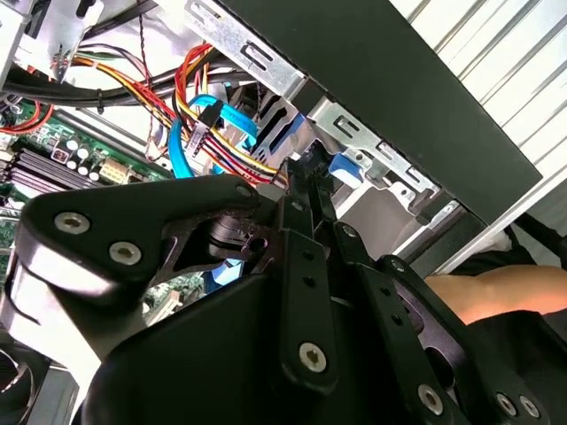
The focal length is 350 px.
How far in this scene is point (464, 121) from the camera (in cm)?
15.0

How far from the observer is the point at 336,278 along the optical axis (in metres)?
0.111

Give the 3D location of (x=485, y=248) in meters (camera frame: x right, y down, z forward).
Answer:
(0.433, 0.080, 0.738)

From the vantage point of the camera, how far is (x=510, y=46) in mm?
313

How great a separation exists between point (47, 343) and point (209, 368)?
40 mm

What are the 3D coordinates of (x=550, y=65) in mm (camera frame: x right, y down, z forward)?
(252, -137, 326)

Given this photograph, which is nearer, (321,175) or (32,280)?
(32,280)

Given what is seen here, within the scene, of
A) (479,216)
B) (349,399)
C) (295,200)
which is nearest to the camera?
(349,399)

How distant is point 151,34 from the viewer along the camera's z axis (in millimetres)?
257

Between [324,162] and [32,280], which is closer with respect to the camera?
[32,280]

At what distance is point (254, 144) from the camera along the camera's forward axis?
230 mm

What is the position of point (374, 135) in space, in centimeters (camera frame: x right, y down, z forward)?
(4.0, -3.2, 15.2)

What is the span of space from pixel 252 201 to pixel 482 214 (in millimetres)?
136

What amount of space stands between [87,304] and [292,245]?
49 millimetres

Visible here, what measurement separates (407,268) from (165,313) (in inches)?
13.39

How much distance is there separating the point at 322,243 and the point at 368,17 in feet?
0.266

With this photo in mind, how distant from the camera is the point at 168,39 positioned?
260 millimetres

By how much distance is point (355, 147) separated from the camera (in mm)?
154

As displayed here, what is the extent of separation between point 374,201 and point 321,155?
9.8 cm

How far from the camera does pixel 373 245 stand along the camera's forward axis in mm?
228

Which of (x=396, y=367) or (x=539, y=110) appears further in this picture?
(x=539, y=110)

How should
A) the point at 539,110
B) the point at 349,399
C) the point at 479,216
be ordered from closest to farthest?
the point at 349,399 < the point at 479,216 < the point at 539,110

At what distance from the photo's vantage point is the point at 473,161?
0.533ft
